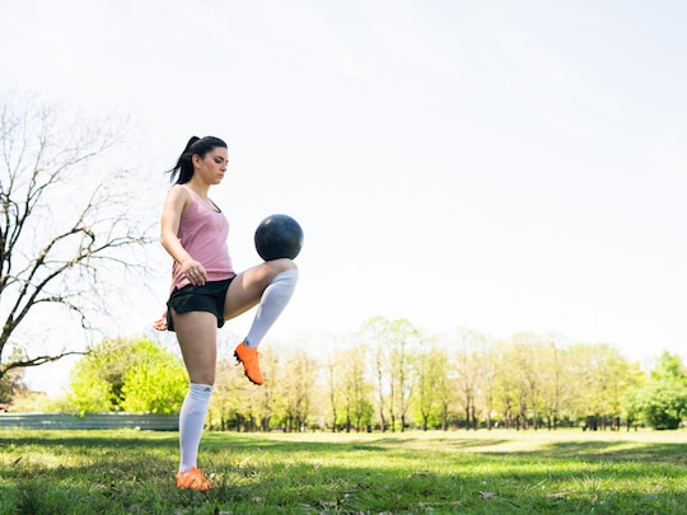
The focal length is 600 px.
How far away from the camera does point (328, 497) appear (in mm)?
3669

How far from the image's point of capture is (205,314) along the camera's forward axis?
4016 mm

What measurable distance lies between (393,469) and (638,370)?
224 ft

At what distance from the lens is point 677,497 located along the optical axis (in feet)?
12.1

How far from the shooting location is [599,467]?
572 centimetres

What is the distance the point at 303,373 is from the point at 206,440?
41.5m

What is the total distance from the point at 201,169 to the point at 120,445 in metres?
8.29

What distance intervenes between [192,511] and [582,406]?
6047 centimetres

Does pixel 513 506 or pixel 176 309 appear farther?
pixel 176 309

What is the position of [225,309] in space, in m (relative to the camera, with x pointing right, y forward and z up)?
(-0.83, 4.24, -0.37)

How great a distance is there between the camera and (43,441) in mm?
11517

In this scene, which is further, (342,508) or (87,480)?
(87,480)

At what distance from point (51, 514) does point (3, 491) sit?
3.14 feet

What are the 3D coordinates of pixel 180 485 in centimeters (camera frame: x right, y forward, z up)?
(-104, 384, -145)

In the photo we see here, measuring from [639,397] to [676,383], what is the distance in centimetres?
340

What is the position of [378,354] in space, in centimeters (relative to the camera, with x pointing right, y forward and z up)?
(332, 5722, -920)

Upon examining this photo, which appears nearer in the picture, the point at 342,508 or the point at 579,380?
the point at 342,508

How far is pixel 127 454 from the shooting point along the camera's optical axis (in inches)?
293

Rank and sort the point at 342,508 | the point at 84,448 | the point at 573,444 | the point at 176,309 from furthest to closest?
the point at 573,444
the point at 84,448
the point at 176,309
the point at 342,508

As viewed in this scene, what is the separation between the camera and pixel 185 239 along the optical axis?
4.37 metres

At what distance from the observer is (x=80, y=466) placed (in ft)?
17.8

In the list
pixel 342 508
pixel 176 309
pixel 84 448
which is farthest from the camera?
pixel 84 448

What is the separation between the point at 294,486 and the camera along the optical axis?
4.02m
